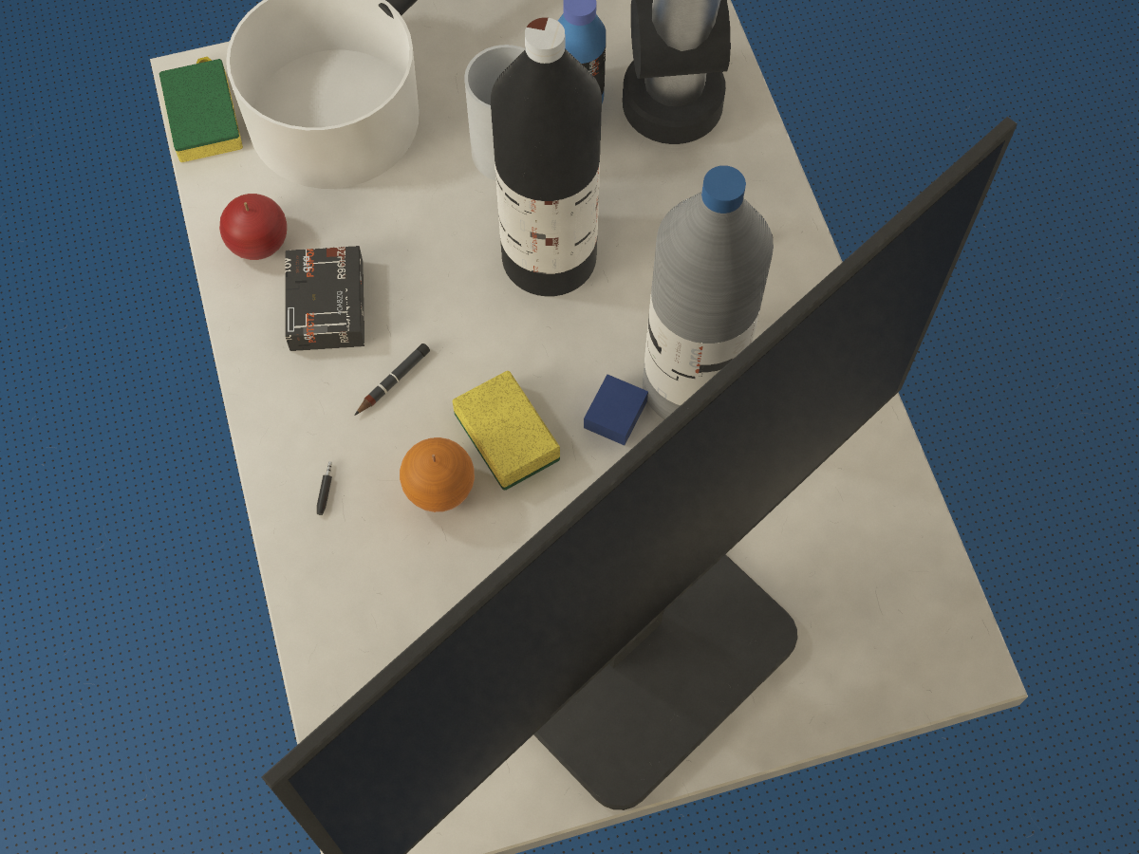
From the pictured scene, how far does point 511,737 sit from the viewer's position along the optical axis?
42.66 inches

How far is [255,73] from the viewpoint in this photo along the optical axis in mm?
1470

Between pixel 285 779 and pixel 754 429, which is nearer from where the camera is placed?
pixel 285 779

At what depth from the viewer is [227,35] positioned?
2.408 m

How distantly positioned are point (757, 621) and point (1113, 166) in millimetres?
1362

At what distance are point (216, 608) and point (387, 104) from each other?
87.3cm

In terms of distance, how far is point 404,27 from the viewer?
1409 mm

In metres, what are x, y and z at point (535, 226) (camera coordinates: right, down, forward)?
(-0.028, -0.170, 1.292)

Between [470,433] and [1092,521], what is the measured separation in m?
1.088

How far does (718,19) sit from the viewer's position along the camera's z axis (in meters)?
1.358

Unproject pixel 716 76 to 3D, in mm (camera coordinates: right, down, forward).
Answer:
(140, -335, 1460)

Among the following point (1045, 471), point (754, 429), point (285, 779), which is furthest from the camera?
point (1045, 471)

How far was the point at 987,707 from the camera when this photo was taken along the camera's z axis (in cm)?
123.4

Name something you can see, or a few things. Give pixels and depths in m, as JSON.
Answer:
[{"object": "bottle", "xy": [547, 163], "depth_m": 1.209}, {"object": "box", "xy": [324, 298], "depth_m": 1.362}]

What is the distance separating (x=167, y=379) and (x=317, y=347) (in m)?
0.850

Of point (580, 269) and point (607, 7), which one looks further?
point (607, 7)

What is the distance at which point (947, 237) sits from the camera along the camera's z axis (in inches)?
39.53

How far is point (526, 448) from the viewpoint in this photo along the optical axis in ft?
4.271
